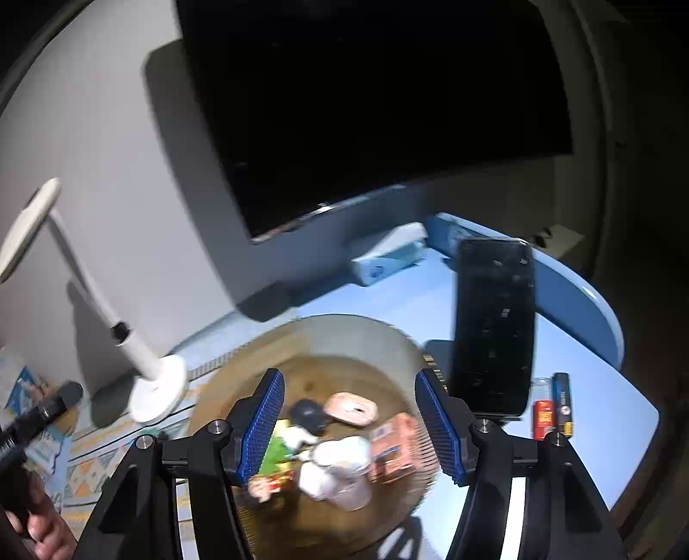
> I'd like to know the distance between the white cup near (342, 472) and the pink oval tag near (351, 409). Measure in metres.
Roughly 0.075m.
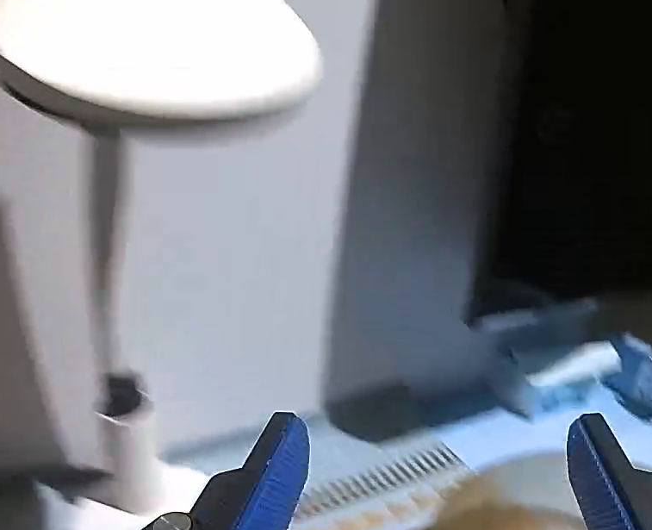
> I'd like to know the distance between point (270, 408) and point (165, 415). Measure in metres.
Roughly 0.109m.
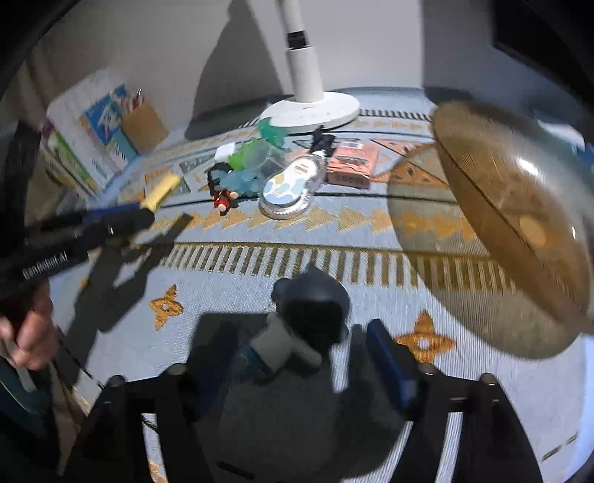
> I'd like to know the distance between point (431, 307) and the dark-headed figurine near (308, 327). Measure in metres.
Roughly 0.085m.
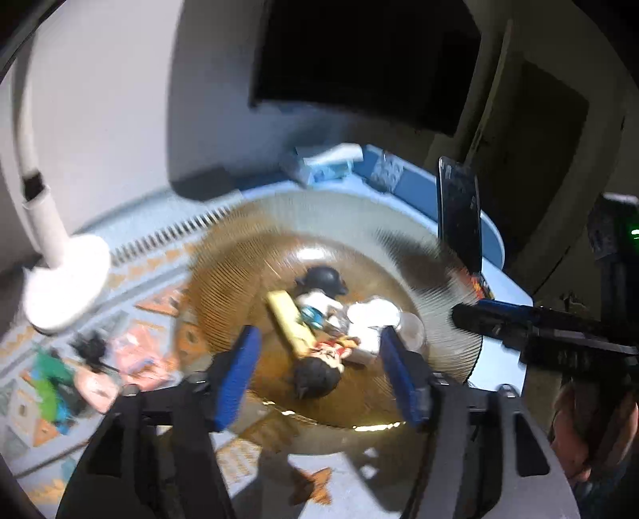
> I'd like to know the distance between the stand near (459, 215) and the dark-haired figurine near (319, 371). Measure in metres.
Roughly 0.268m.
